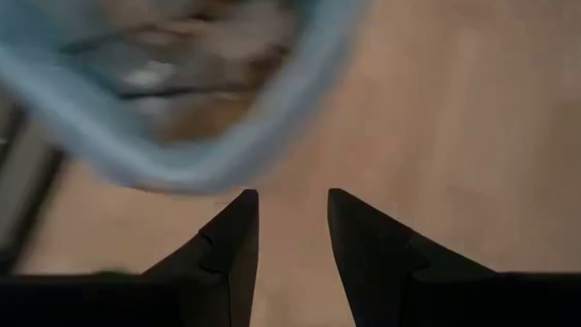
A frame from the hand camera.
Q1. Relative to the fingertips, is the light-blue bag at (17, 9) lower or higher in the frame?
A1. higher

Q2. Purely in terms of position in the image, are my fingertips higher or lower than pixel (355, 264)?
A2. higher

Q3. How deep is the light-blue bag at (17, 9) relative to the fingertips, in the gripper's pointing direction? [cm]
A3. 13.9 cm

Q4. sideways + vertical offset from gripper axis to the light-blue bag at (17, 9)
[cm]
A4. 17.5 cm to the left and 6.3 cm up

